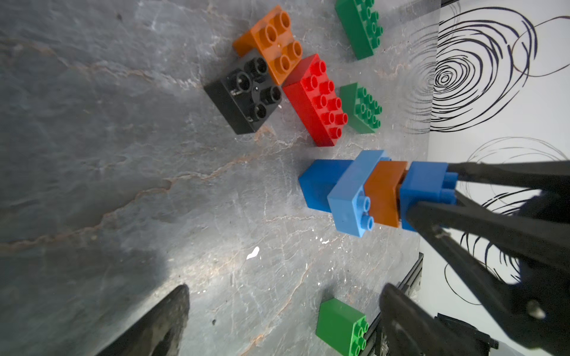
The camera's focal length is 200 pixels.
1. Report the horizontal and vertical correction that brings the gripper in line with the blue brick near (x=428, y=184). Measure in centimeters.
Right 8.4 centimeters, up 3.4 centimeters
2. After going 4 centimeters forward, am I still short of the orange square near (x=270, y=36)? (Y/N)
Y
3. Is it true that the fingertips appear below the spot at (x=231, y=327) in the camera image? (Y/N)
N
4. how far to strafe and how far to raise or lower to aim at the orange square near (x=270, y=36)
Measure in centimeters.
Left 0.7 centimeters, up 10.6 centimeters
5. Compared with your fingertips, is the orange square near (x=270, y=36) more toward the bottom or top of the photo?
Top
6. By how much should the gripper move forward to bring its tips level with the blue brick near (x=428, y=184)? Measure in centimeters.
Approx. 3.9 centimeters
